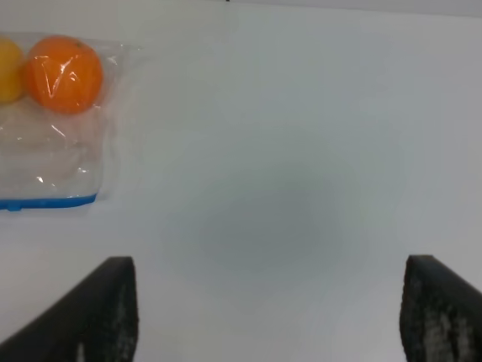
<question>From the gripper's fingertips, what is the position of the blue strip, in inches? Axes: x right, y down, z forward.</question>
<answer>(-8.1, 0.3, 12.6)</answer>
